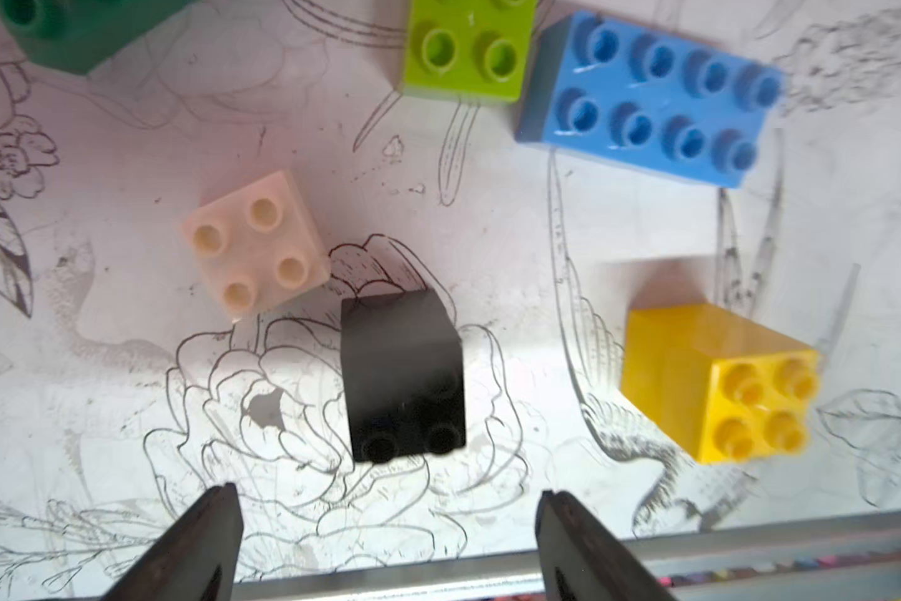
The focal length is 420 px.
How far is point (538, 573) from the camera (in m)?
0.180
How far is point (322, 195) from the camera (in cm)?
13.2
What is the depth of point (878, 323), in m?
0.163
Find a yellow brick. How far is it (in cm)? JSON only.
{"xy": [721, 380], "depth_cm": 11.7}
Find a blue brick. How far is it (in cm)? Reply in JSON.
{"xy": [638, 97], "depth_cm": 11.4}
